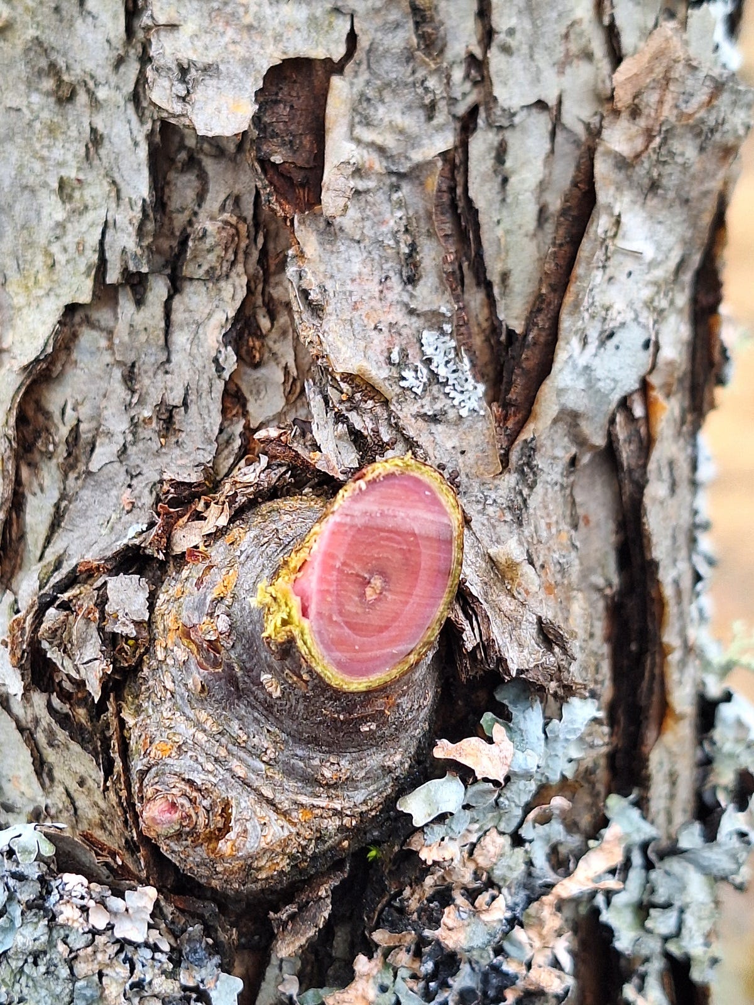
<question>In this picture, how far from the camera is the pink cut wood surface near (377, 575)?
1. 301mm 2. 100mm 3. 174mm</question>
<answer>2. 100mm</answer>
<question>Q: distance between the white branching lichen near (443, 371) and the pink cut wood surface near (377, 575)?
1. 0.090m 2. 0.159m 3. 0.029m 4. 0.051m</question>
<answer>3. 0.029m</answer>
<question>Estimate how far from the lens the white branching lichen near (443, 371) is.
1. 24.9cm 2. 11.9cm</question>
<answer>2. 11.9cm</answer>
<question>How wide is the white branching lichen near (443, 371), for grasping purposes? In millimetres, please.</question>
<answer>7mm</answer>
